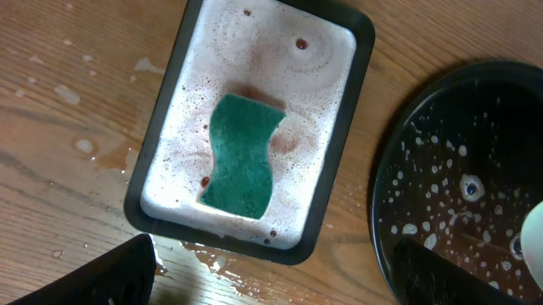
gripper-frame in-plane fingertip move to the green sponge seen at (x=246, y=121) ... Left by 1.1 inches, down by 0.8 inches
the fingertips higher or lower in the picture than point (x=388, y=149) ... Lower
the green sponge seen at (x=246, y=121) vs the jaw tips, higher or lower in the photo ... Higher
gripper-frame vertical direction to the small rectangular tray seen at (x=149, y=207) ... Down
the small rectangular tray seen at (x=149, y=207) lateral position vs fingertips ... Left by 4.8 inches
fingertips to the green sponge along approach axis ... 7.5 inches
